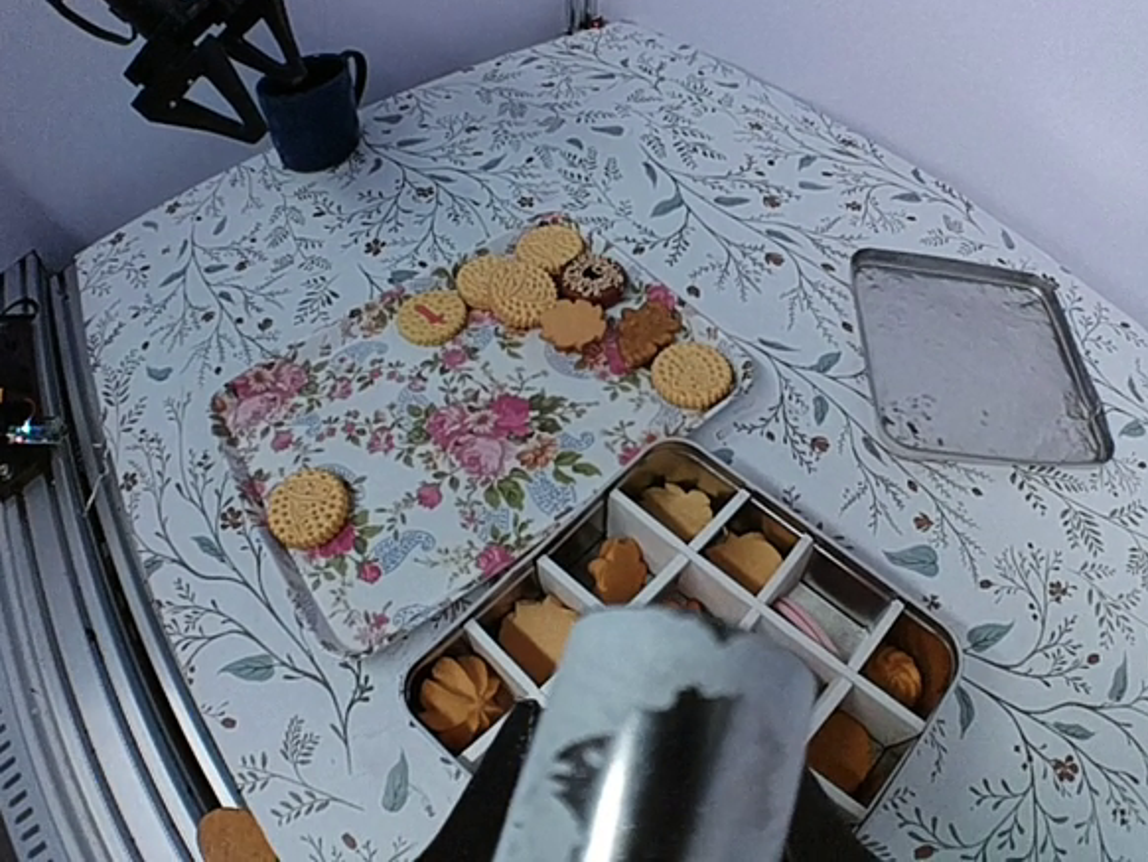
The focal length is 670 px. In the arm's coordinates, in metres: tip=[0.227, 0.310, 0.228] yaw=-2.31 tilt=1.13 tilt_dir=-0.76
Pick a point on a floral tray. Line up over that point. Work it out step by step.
Floral tray: at (470, 442)
Going straight down, the gripper lands at: (642, 728)
Error right in the picture ≈ -0.087 m
Error up in the picture ≈ 0.198 m
Picture right, in the arm's axes = (cos(yaw), sin(yaw)) = (cos(-2.31), sin(-2.31)) = (-0.674, -0.739)
Picture up, in the arm's axes = (-sin(yaw), cos(yaw)) = (0.739, -0.674)
Move = error right * picture right + error up * picture up = -0.087 * (-0.674, -0.739) + 0.198 * (0.739, -0.674) = (0.205, -0.069) m
Target = tip + move = (0.227, 0.310) + (0.205, -0.069) = (0.432, 0.241) m
Distance to move = sqrt(0.205^2 + (-0.069)^2) = 0.216 m
Lined up before the move (within 0.02 m)? 0.216 >= 0.02, so no
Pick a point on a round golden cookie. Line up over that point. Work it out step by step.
Round golden cookie: at (308, 505)
Going straight down, the gripper lands at: (642, 728)
Error right in the picture ≈ -0.172 m
Error up in the picture ≈ 0.146 m
Picture right, in the arm's axes = (cos(yaw), sin(yaw)) = (cos(-2.31), sin(-2.31)) = (-0.674, -0.739)
Picture up, in the arm's axes = (-sin(yaw), cos(yaw)) = (0.739, -0.674)
Move = error right * picture right + error up * picture up = -0.172 * (-0.674, -0.739) + 0.146 * (0.739, -0.674) = (0.224, 0.029) m
Target = tip + move = (0.227, 0.310) + (0.224, 0.029) = (0.451, 0.339) m
Distance to move = sqrt(0.224^2 + 0.029^2) = 0.226 m
Lined up before the move (within 0.02 m)? 0.226 >= 0.02, so no
